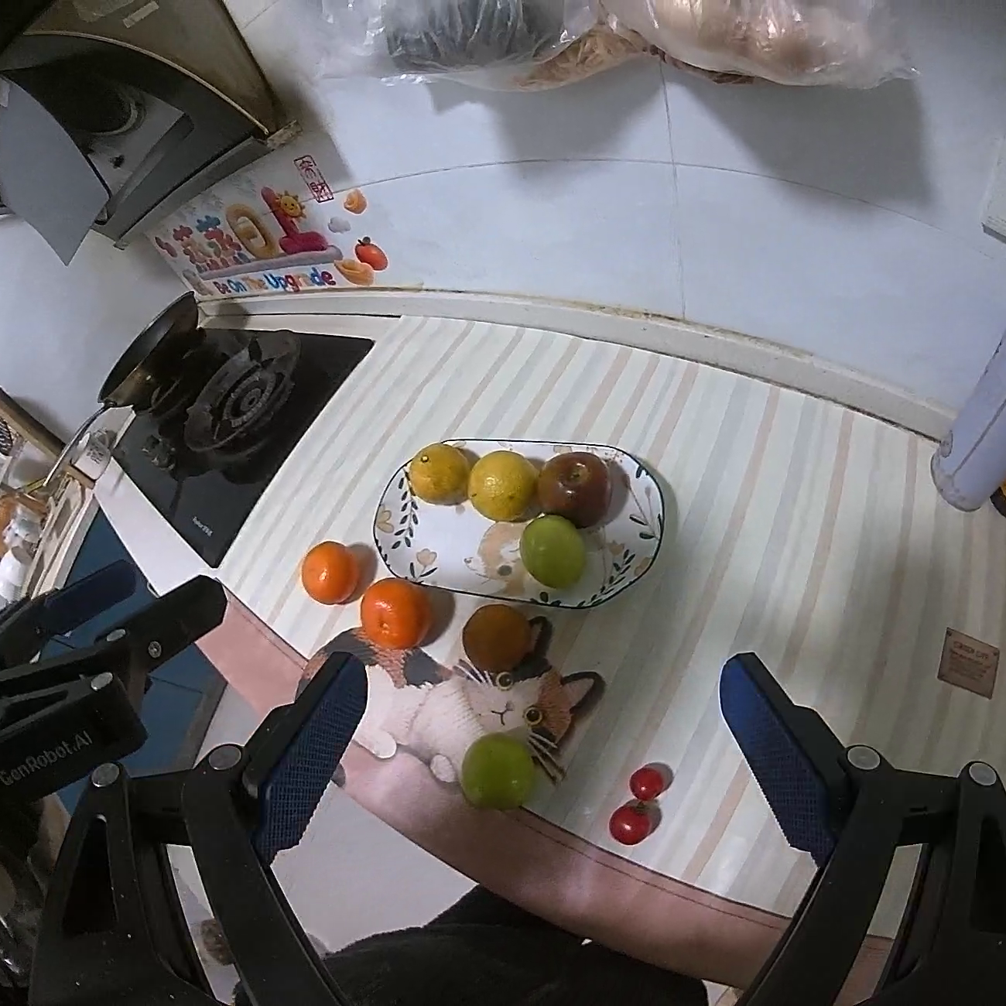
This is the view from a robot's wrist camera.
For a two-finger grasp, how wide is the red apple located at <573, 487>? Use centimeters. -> Approx. 6.2 centimeters
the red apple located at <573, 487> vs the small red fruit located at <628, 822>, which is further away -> The red apple
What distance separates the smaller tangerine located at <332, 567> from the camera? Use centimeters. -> Approx. 43.2 centimeters
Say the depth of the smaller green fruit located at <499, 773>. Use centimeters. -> Approx. 31.2 centimeters
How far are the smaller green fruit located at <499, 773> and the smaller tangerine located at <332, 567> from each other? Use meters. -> Approx. 0.251 meters
